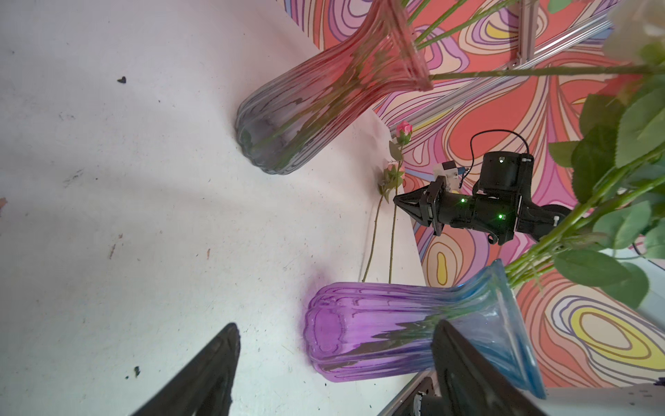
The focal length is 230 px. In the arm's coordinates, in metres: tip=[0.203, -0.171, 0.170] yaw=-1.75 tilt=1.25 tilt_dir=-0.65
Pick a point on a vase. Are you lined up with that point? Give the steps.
Vase: at (294, 114)
Going straight down, the gripper lands at: (161, 347)
Gap right in the picture: about 0.026 m
Gap up in the picture: about 0.201 m
Picture right, in the arm's axes = (cos(yaw), sin(yaw)) = (cos(-1.75), sin(-1.75)) = (-0.178, -0.984)
Picture up, in the arm's axes = (-sin(yaw), cos(yaw)) = (0.984, -0.178)
Move = gap right * picture right + gap up * picture up = 0.026 * (-0.178, -0.984) + 0.201 * (0.984, -0.178) = (0.193, -0.061) m
New position = tip + move = (0.203, -0.171) + (0.193, -0.061) = (0.396, -0.232) m
Distance to move = sqrt(0.193^2 + (-0.061)^2) = 0.202 m
Lined up (within 0.02 m)? 0.202 >= 0.02, so no
